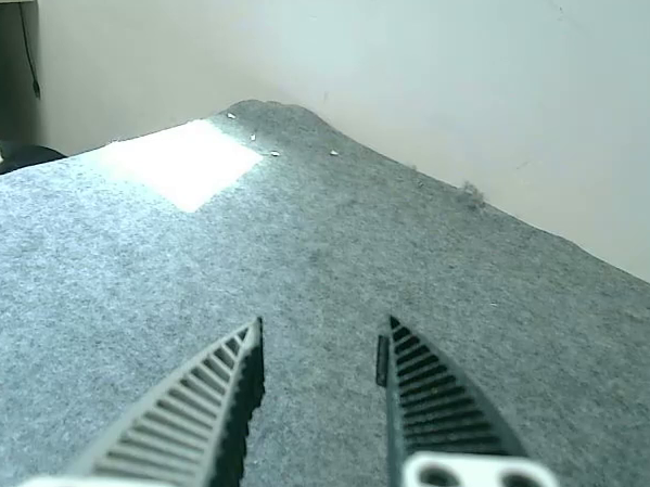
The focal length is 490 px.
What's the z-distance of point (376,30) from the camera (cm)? roughly 50.8 centimetres
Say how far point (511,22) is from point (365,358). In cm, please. roughly 31.7 centimetres
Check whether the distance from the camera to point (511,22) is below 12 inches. no
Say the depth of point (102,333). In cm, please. roughly 29.8 centimetres
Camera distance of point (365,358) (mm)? roughly 314 millimetres
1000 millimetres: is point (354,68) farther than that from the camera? no
